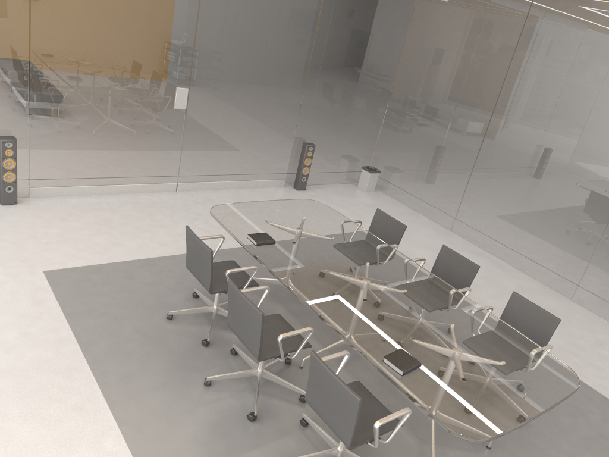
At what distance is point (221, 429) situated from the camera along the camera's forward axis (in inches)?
132

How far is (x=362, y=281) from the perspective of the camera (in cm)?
405

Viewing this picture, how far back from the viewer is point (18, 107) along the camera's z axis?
530 cm

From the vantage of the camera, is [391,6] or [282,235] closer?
[282,235]

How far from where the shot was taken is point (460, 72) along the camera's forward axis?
7.27m

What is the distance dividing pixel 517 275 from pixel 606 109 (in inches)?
85.9

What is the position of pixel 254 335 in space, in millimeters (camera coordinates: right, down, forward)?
(-320, 680, 3358)

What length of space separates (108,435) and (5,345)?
1108 mm

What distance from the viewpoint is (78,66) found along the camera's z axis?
17.9 ft

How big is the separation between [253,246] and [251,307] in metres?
0.97

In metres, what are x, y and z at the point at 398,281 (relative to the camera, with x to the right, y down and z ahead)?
(0.75, 0.42, 4.18)

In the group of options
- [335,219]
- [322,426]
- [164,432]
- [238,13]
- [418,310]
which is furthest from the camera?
[238,13]

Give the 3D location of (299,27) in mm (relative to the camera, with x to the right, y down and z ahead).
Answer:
(-65, -2583, 6787)

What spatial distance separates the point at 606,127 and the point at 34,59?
6074 mm

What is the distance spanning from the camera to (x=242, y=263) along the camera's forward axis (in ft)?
17.8

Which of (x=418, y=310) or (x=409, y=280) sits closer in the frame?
(x=418, y=310)

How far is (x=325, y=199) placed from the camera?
770cm

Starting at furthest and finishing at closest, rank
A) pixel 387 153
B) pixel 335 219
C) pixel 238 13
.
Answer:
pixel 387 153 → pixel 238 13 → pixel 335 219

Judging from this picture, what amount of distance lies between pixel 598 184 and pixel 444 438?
3817mm

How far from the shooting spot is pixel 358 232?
16.1 feet

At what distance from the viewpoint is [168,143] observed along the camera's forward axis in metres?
6.42

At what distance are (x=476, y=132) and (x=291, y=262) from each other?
4.23 m

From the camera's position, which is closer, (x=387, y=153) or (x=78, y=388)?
(x=78, y=388)
